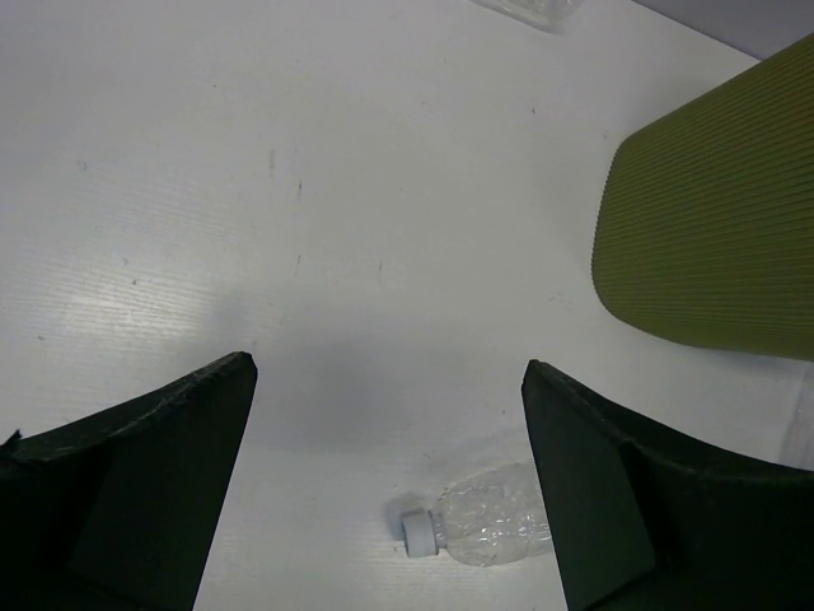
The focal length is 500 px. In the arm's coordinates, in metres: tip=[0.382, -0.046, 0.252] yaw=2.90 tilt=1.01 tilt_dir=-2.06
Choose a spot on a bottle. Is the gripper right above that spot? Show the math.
Bottle: pixel (487, 521)
Going straight down, the gripper lands at: (284, 355)
Offset right in the picture ≈ 0.165 m
Offset up in the picture ≈ -0.135 m
Picture right, in the arm's axes = (cos(yaw), sin(yaw)) = (cos(2.90), sin(2.90)) = (-0.971, 0.239)
Picture up, in the arm's axes = (-sin(yaw), cos(yaw)) = (-0.239, -0.971)
Move = offset right × picture right + offset up × picture up = 0.165 × (-0.971, 0.239) + (-0.135) × (-0.239, -0.971) = (-0.128, 0.171) m
New position = tip + move = (0.382, -0.046) + (-0.128, 0.171) = (0.254, 0.125) m
Distance to move = √((-0.128)² + 0.171²) = 0.214 m
Lined up (within 0.02 m)? 0.214 ≥ 0.02, so no
